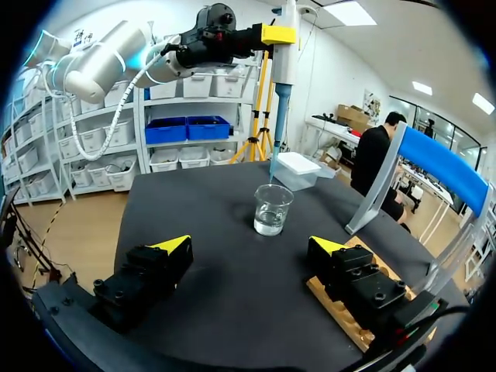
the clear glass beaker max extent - 9.7 cm
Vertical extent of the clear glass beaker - 7.8 cm
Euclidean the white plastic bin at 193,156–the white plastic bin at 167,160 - 31.7 cm
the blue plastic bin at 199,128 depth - 143.7 cm
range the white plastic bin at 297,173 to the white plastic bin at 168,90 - 138.1 cm
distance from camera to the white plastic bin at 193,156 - 180.6 cm
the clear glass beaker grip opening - 5.5 cm
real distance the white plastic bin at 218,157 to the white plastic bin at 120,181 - 113.8 cm
